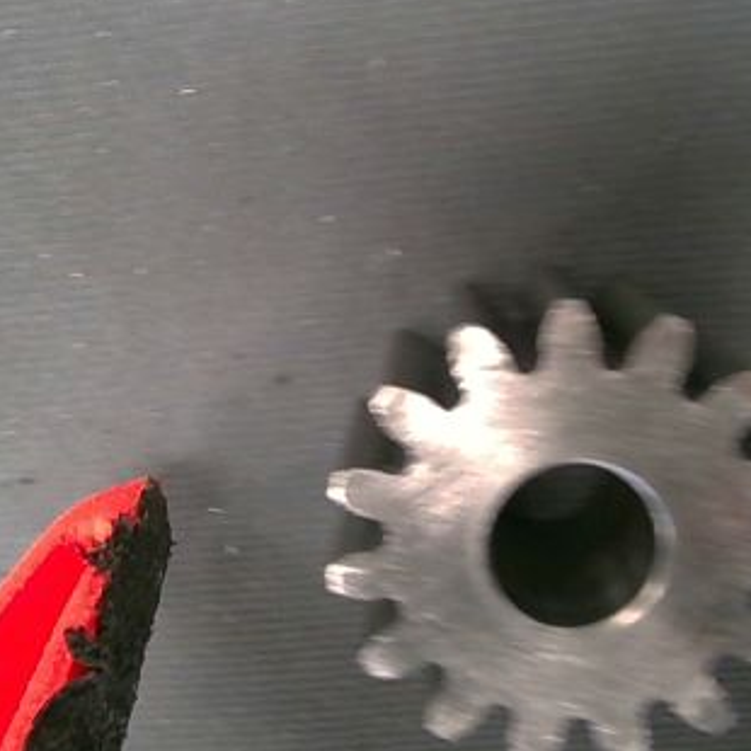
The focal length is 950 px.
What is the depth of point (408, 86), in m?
0.096
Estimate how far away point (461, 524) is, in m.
0.076
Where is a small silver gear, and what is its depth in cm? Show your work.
Location: (572, 413)
Edge pixels: (569, 301), (580, 717)
Size in the image = sqrt((580 - 569)^2 + (717 - 301)^2) = 416 px
Actual size ≈ 3.5 cm
Depth = focal length * actual size / size in the image = 950 * 3.5 / 416 = 8.0 cm
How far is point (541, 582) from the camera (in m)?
0.085
